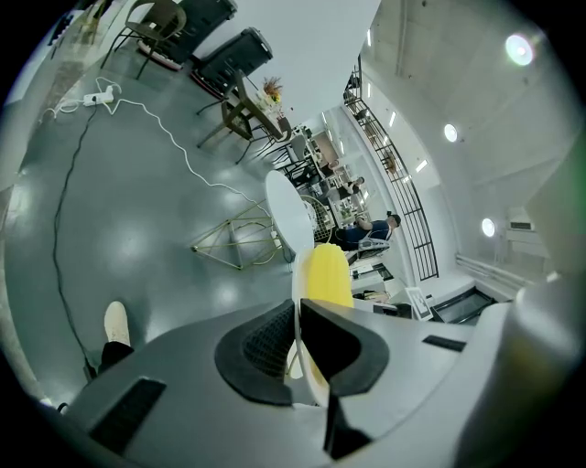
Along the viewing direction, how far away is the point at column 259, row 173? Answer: 1.98 m
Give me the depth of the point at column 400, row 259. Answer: 4.47 m
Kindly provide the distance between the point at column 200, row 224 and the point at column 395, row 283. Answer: 6.62 m
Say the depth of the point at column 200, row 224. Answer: 0.88 m
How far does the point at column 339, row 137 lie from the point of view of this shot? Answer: 5.15 m
